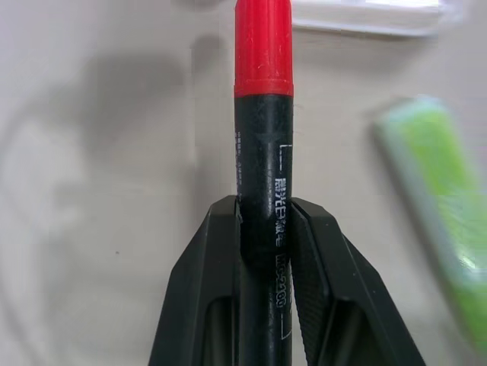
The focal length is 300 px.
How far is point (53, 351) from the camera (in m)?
0.181
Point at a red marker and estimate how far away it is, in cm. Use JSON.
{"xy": [262, 20], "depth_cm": 8.7}
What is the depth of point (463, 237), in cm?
13.8
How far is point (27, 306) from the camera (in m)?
0.185
